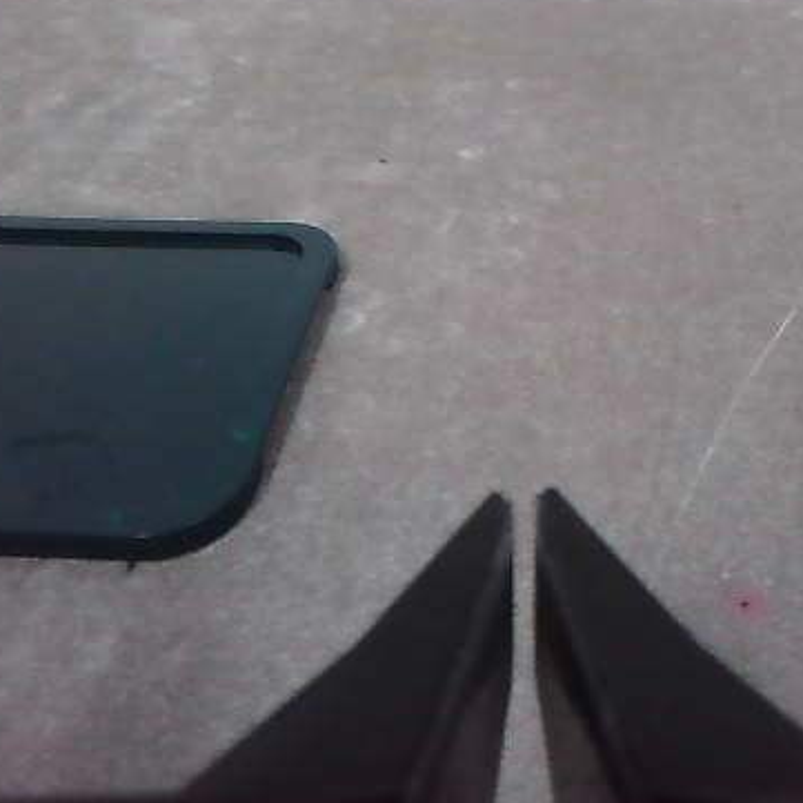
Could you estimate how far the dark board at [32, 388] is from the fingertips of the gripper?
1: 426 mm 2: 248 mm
2: 248 mm
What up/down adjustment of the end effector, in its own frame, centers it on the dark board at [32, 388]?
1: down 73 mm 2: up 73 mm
1: down 73 mm
